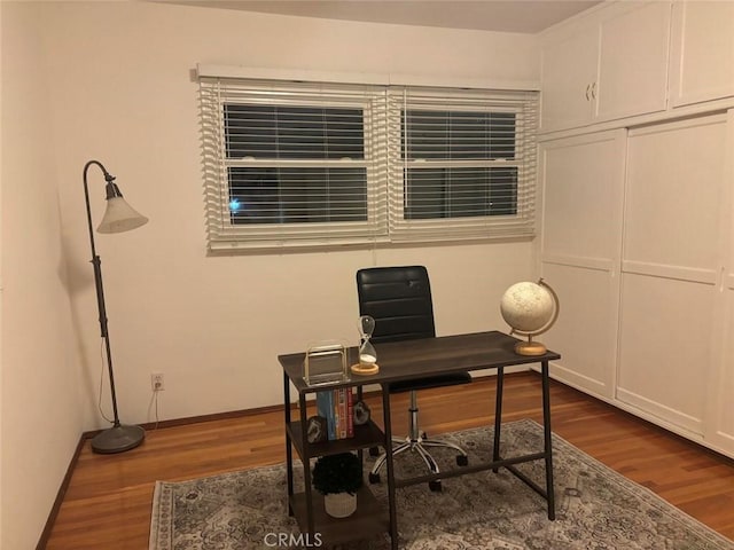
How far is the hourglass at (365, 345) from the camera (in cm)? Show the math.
Edge pixels: (365, 315), (364, 375)
Actual size ≈ 24.0 cm
Size in the image = √((365 − 364)² + (375 − 315)²) = 60 px
Focal length ≈ 520 px
Distance = focal length × actual size ÷ size in the image = 520 × 24.0 ÷ 60 = 208.0 cm
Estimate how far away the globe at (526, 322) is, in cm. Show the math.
Edge pixels: (528, 281), (528, 356)
Actual size ≈ 32.1 cm
Size in the image = 356 − 281 = 75 px
Distance = focal length × actual size ÷ size in the image = 520 × 32.1 ÷ 75 = 222.6 cm
